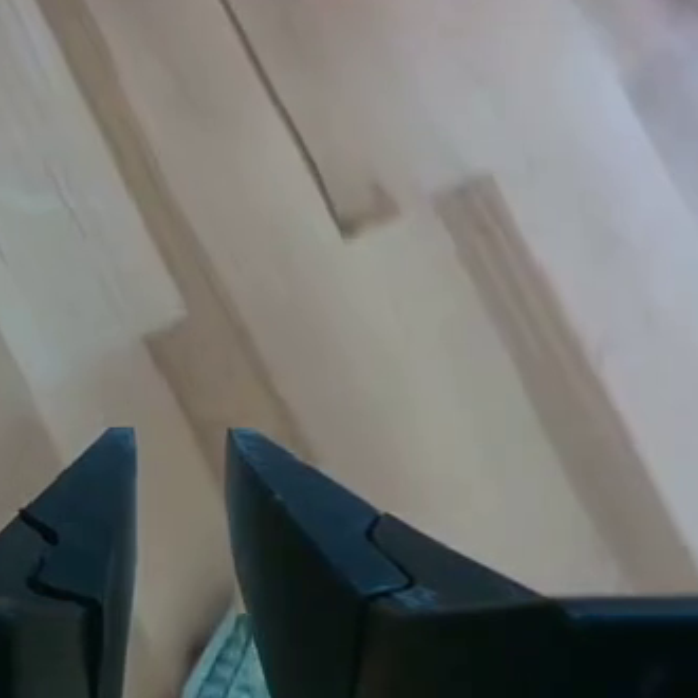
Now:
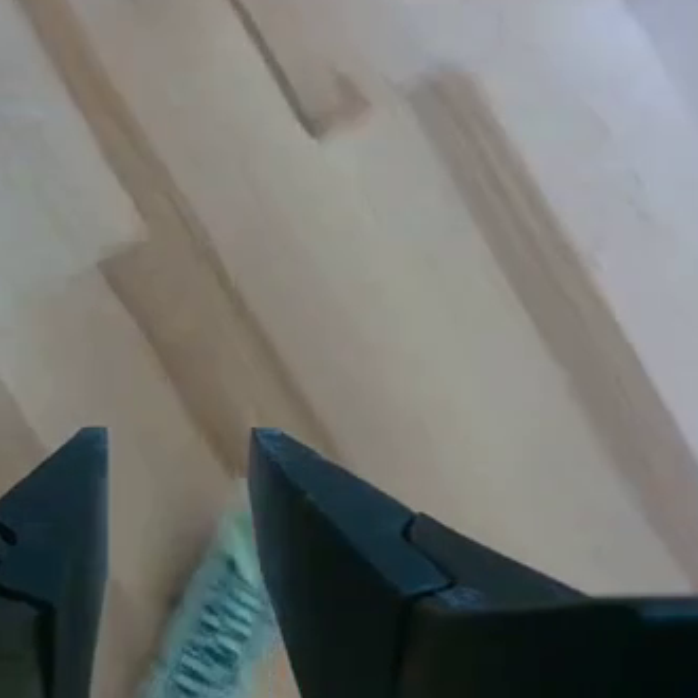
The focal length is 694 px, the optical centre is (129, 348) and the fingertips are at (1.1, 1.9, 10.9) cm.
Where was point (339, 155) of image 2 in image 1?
[367, 252]
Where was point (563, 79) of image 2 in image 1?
[582, 192]
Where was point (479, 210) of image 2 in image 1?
[495, 308]
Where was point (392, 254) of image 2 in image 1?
[411, 345]
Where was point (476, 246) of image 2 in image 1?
[490, 340]
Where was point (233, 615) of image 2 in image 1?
[244, 673]
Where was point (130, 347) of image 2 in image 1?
[165, 414]
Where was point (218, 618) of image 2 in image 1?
[230, 674]
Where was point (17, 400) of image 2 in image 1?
[62, 455]
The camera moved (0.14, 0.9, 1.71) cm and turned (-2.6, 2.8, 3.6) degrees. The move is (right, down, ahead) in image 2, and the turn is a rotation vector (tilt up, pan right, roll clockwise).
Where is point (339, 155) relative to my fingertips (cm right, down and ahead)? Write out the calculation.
In image 1: (367, 252)
Lens distortion: small
With the camera's turn undone = (367, 252) rotated by (2.6, -2.8, -3.6) degrees = (324, 208)
Disparity in y = 208 - 155 = 53 px
Pixels from centre = 208 - 348 = -140 px
Depth = (focal length × move down - pixels from centre × move ahead) / disparity = (694 × 0.9 - (-140) × 1.71) / 53 = (624.6 - (-239.4)) / 53 = 864 / 53 = 16.3 cm
Right of the camera = (x - centre x) × depth / focal length = (339 - 129) × 16.3 / 694 = 4.9 cm
Down from the camera = (y - centre y) × depth / focal length = (155 - 348) × 16.3 / 694 = -4.5 cm
Offset = (right, down, depth) - fingertips = (4.9, -4.5, 16.3) - (1.1, 1.9, 10.9) = (3.8, -6.4, 5.4) cm
Between the fingers? no
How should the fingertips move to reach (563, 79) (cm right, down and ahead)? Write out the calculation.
In image 1: (582, 192)
Lens distortion: small
With the camera's turn undone = (582, 192) rotated by (2.6, -2.8, -3.6) degrees = (529, 137)
Disparity in y = 137 - 79 = 58 px
Pixels from centre = 137 - 348 = -211 px
Depth = (focal length × move down - pixels from centre × move ahead) / disparity = (694 × 0.9 - (-211) × 1.71) / 58 = (624.6 - (-360.81)) / 58 = 985.41 / 58 = 17.0 cm
Right of the camera ≈ 10.8 cm
Down from the camera ≈ -6.7 cm
Offset = (right, down, depth) - fingertips = (10.8, -6.7, 17.0) - (1.1, 1.9, 10.9) = (9.7, -8.6, 6.1) cm
Between the fingers? no
